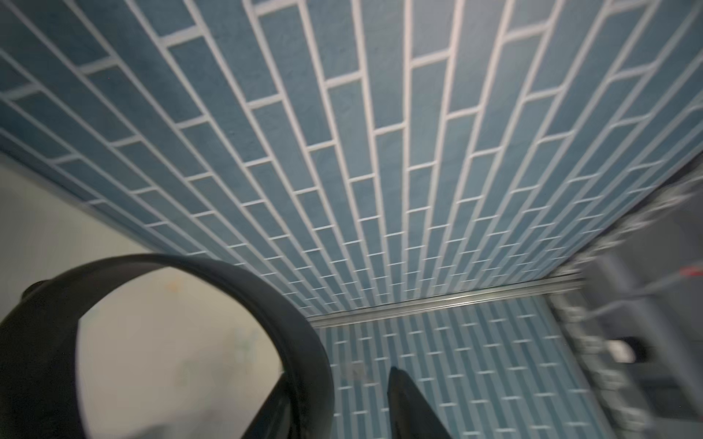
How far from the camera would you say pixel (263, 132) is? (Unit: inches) From the viewpoint of this photo, pixel (263, 132) is 10.2 inches away.
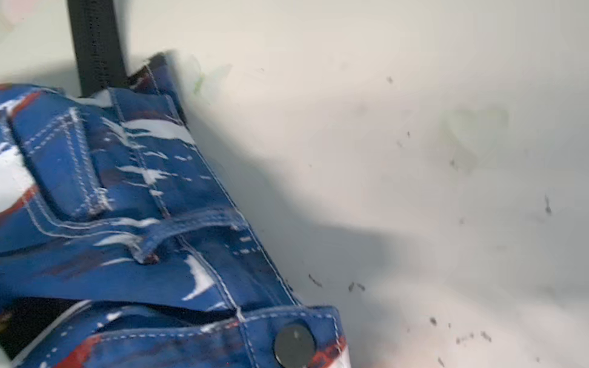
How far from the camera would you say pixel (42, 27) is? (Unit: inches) From the viewpoint of this photo, pixel (42, 27) is 15.7 inches away.
